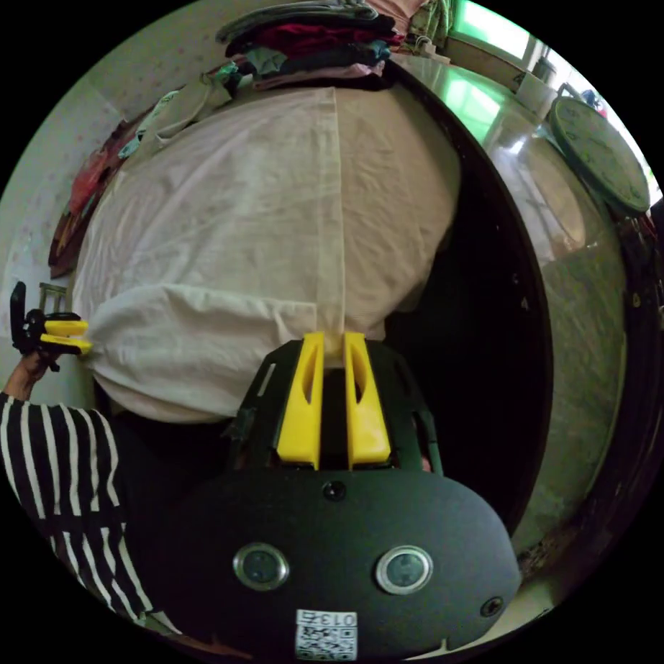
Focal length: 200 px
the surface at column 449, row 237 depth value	18.9 centimeters
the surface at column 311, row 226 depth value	19.3 centimeters
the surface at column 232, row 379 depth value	18.7 centimeters
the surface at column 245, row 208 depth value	20.0 centimeters
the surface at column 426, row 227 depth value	18.5 centimeters
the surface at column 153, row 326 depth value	19.2 centimeters
